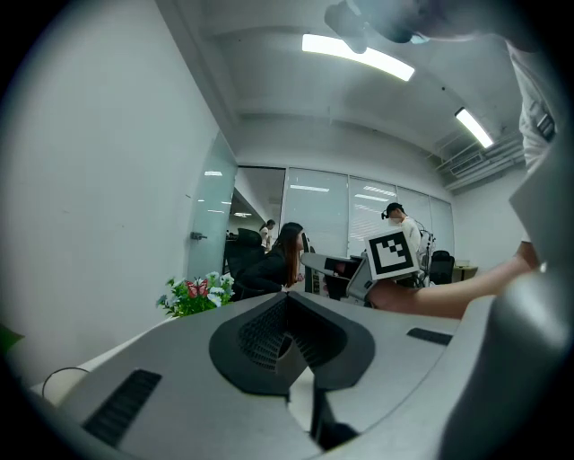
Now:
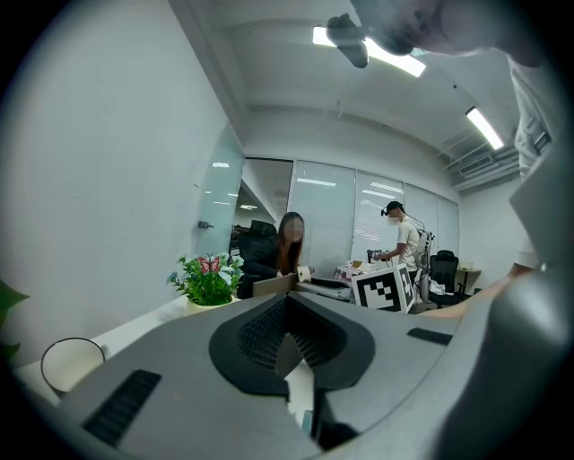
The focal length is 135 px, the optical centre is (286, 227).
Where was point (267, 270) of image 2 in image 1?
[262, 282]
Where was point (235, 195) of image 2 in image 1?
[228, 203]
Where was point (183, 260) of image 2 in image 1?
[171, 282]
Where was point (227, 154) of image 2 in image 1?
[219, 162]
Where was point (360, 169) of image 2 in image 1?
[353, 174]
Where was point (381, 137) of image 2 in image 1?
[372, 142]
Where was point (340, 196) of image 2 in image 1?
[333, 202]
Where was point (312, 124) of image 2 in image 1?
[304, 131]
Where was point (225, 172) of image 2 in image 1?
[218, 180]
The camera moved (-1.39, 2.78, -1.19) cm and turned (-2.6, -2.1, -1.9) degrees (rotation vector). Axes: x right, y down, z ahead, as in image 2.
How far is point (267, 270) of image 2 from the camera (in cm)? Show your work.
Match in image 1: (262, 282)
Lens distortion: small
Without the rotation = (262, 282) rotated by (2.6, 2.1, 1.9) degrees = (266, 274)
Parallax in y = 274 - 270 = 4 px, too small to triangulate
Depth by eye ~ 90.2 cm
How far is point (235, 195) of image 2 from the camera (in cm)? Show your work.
Match in image 1: (228, 203)
Lens distortion: small
Without the rotation = (228, 203) rotated by (2.6, 2.1, 1.9) degrees = (234, 195)
Parallax in x = 234 - 235 = -1 px, too small to triangulate
Depth by eye ~ 211.1 cm
